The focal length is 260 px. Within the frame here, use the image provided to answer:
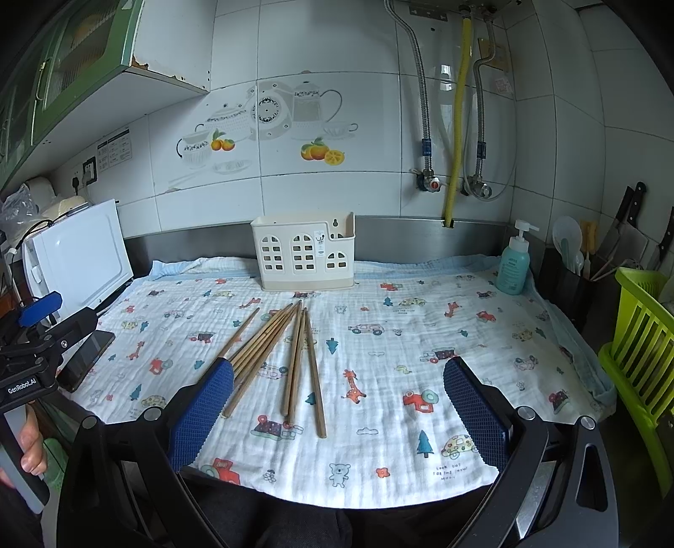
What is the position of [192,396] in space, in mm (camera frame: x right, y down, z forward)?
(-48, 37, 72)

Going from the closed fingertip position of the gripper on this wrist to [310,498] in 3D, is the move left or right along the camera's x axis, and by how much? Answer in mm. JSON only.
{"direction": "left", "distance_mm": 25}

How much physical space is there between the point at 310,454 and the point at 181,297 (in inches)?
17.61

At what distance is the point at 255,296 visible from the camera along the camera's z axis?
50.4 centimetres

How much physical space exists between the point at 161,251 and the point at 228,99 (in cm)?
45.6

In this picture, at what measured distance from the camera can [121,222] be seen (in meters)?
0.60

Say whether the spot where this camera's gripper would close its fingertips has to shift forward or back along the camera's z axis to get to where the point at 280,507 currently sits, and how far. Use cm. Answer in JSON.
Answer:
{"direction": "forward", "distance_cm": 4.2}

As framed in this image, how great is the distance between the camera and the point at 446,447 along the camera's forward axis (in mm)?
213

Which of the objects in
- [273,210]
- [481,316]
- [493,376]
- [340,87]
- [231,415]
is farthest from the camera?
[273,210]

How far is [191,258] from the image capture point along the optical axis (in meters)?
0.63

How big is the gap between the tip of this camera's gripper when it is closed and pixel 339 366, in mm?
216

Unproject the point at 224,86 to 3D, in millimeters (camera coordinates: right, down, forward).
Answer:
(-268, -482, 443)

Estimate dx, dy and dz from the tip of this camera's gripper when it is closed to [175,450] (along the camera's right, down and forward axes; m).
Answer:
(-0.048, 0.011, -0.075)

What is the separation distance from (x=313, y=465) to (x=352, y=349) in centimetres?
18.3

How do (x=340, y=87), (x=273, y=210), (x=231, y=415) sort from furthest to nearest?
(x=273, y=210), (x=340, y=87), (x=231, y=415)

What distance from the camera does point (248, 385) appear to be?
303 millimetres

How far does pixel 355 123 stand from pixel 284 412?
57.0 centimetres

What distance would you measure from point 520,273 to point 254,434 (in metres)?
0.56

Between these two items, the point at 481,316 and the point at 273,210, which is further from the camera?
the point at 273,210

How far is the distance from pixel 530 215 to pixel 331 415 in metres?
0.63

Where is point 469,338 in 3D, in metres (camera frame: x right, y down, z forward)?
(0.211, 0.082, 0.366)

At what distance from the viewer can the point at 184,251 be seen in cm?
62.2

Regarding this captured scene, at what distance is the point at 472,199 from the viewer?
0.57 metres

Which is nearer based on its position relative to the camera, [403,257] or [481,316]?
[481,316]

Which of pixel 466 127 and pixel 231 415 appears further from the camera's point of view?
pixel 466 127

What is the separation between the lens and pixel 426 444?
0.727ft

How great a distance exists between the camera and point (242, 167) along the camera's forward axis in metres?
0.55
